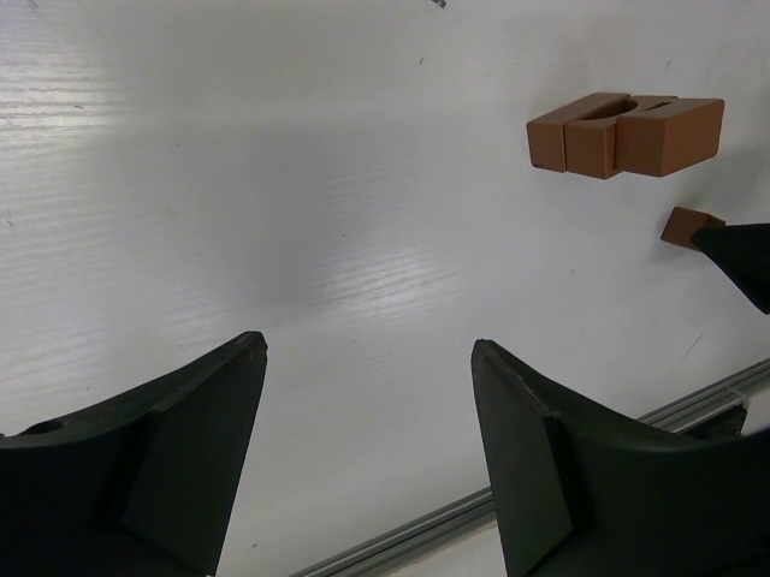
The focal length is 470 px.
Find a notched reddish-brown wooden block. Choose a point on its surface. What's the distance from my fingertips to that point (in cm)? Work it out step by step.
Where the fingertips would meet: at (365, 345), depth ≈ 14.9 cm
Notched reddish-brown wooden block: at (686, 221), depth ≈ 38.5 cm
Forward = object depth - fingertip depth = 38.5 - 14.9 = 23.6 cm
Right of the fingertips ≈ 25.4 cm
Down from the fingertips ≈ -7.5 cm
Distance = √(forward² + right² + down²) = √(23.6² + 25.4² + (-7.5)²) = 35.5 cm
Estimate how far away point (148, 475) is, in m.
0.08
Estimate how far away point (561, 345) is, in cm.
39.7
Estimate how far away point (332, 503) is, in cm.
34.7
